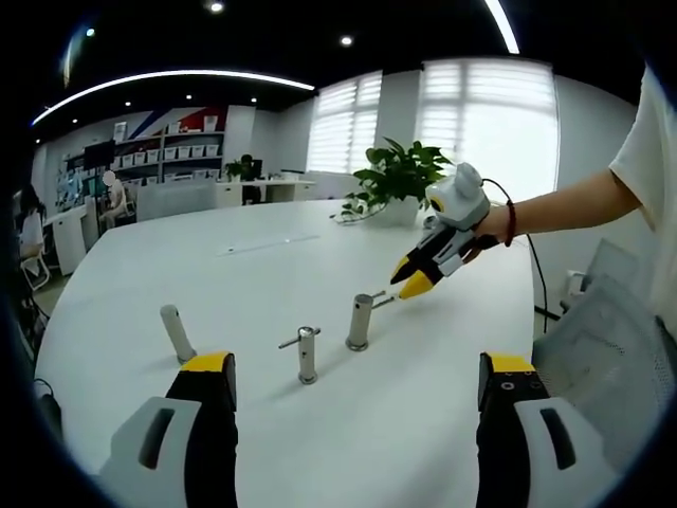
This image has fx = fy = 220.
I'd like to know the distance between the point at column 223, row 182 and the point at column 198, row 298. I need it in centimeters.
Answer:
About 333 cm.
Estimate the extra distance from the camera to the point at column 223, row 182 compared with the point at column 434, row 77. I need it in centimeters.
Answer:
About 84 cm.
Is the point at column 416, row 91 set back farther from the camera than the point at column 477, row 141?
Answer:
Yes.
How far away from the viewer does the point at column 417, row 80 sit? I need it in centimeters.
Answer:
About 213 cm.
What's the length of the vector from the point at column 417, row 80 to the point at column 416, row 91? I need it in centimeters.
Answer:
About 17 cm.
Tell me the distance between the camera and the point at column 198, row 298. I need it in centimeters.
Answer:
About 28 cm.
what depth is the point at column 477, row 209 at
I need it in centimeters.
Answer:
About 25 cm.
